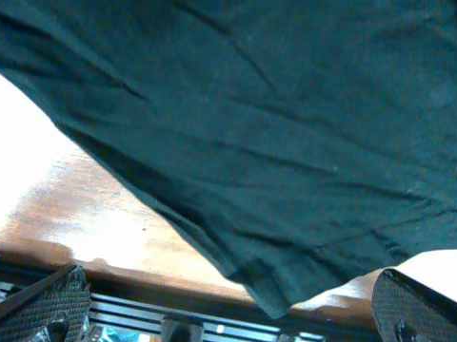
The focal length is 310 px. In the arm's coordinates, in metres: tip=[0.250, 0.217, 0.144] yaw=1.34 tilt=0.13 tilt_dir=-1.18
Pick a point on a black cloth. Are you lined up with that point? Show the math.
Black cloth: pixel (314, 126)
Where the gripper would land: (254, 117)
Offset right in the picture: about 0.044 m
Offset up in the picture: about -0.004 m
Picture right, in the arm's axes = (cos(yaw), sin(yaw)) = (cos(1.34), sin(1.34)) = (0.229, 0.973)
Picture up, in the arm's axes = (-sin(yaw), cos(yaw)) = (-0.973, 0.229)
Move = offset right * picture right + offset up * picture up = 0.044 * (0.229, 0.973) + (-0.004) * (-0.973, 0.229) = (0.014, 0.042) m
New position = tip + move = (0.250, 0.217) + (0.014, 0.042) = (0.264, 0.259) m
Distance to move = sqrt(0.014^2 + 0.042^2) = 0.044 m
Lined up (within 0.02 m)? 0.044 >= 0.02, so no
